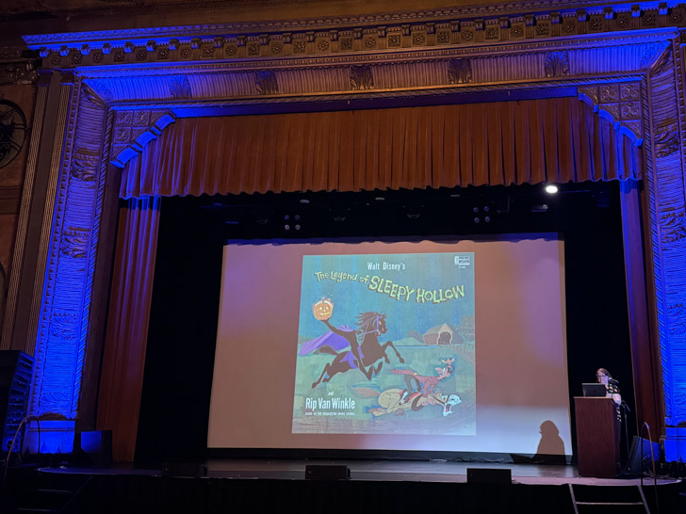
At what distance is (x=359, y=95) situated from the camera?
38.7 feet

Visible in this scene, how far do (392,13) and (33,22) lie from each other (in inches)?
249

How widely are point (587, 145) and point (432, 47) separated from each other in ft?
9.18

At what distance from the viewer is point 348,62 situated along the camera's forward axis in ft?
37.9

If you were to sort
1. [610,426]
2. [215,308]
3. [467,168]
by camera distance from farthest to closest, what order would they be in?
[215,308], [467,168], [610,426]

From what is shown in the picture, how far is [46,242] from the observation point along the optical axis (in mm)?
11772

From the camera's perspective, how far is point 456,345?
11.9 metres

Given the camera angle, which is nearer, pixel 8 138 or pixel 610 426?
pixel 610 426

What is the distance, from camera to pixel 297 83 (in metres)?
12.0

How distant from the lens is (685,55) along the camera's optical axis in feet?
33.3

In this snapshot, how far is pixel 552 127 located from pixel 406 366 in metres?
4.39

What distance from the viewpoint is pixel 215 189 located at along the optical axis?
12.3 m

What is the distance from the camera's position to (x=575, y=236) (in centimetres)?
1228

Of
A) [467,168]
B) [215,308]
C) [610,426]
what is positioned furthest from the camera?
[215,308]

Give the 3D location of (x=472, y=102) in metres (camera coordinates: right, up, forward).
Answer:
(2.06, 2.46, 11.64)

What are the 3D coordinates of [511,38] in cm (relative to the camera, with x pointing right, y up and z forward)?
(251, 328, 1087)

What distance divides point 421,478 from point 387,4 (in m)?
7.09

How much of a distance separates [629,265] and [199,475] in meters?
6.75

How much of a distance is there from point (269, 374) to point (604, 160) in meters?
6.39

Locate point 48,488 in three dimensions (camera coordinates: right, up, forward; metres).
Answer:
(-3.64, -2.87, 9.92)

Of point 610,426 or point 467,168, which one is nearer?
point 610,426

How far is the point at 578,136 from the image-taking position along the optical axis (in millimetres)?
11094
